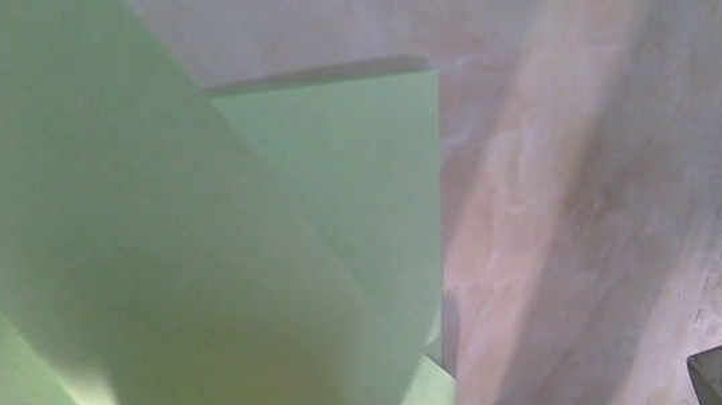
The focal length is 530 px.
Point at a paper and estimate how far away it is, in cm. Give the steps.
Pixel: (153, 259)
Edges: (71, 396), (268, 169)
Apparent size = sqrt((268 - 71)^2 + (396 - 169)^2) = 301 px
Actual size ≈ 3.6 cm
Depth = focal length * actual size / apparent size = 530 * 3.6 / 301 = 6.3 cm
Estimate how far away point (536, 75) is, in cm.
10.4
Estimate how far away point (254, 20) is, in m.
0.06
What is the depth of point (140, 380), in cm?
6.5
